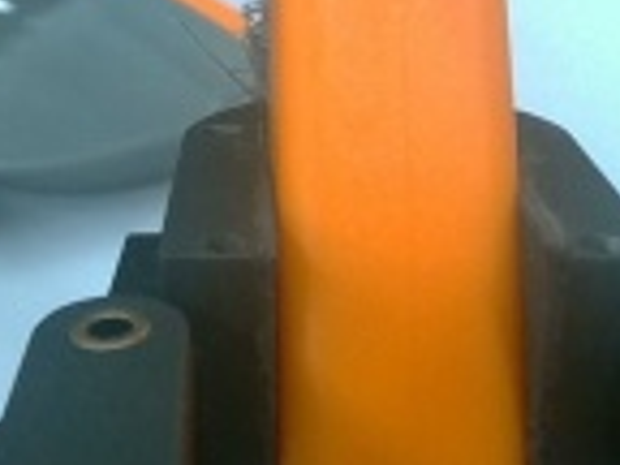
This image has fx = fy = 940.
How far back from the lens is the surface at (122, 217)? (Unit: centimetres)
Around 33.1 centimetres
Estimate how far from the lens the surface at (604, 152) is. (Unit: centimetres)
Around 31.0 centimetres
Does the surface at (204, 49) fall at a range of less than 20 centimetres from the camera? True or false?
False
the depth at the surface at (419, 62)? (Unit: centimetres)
Around 7.3 centimetres
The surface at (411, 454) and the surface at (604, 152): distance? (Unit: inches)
Around 9.9 inches
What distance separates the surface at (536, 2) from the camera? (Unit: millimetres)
Around 379 millimetres
